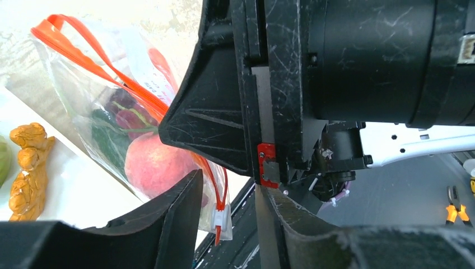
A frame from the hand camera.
distance gripper fingertips→the green cabbage @ column 5, row 151 in cm? Roughly is fine.
approx. 30 centimeters
